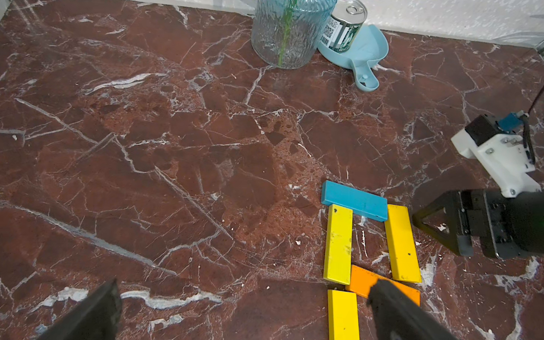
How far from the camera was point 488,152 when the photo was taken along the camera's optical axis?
317mm

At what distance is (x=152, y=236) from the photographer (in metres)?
0.299

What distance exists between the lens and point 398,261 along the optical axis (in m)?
0.348

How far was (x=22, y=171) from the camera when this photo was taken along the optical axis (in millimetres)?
287

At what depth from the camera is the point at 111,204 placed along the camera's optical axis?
300 millimetres

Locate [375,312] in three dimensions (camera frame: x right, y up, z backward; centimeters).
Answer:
(3.7, -4.8, -9.9)

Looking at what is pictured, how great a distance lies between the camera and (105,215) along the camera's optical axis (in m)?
0.294

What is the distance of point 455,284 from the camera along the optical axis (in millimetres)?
371

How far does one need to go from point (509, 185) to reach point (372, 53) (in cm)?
31.7

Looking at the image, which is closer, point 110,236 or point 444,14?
point 110,236

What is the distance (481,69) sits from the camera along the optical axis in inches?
22.40

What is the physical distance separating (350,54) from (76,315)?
0.536 metres

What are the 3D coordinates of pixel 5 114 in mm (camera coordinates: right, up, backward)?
(-372, 71, -306)

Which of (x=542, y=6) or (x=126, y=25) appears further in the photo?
(x=542, y=6)

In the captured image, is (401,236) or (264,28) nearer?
(401,236)

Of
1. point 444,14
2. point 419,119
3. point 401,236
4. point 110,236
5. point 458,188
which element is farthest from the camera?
point 444,14

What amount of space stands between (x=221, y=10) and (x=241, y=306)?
502 mm

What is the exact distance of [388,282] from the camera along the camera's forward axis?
0.095 m

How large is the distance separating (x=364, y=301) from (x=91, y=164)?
0.387 m

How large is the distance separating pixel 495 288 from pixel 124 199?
1.659 feet

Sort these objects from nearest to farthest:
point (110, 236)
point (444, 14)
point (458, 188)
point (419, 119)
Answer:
point (110, 236)
point (458, 188)
point (419, 119)
point (444, 14)

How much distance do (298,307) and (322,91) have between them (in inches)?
12.58

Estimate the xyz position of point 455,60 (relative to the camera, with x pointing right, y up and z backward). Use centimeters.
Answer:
(38.6, 21.9, -56.2)
